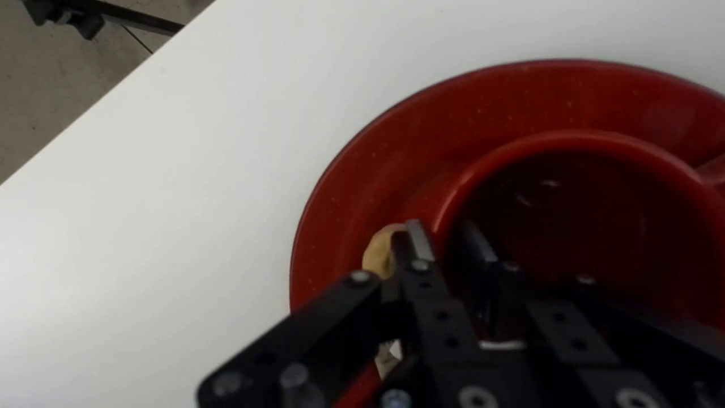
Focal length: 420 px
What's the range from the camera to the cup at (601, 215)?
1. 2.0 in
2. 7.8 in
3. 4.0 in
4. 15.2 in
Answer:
2
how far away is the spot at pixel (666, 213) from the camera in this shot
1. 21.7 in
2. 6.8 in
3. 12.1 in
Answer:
2
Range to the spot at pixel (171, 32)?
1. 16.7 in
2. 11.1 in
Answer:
1
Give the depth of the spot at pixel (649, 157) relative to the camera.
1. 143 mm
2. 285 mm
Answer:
1
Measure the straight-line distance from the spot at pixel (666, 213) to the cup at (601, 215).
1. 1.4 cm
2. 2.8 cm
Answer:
2
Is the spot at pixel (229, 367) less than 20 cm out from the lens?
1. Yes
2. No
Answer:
1
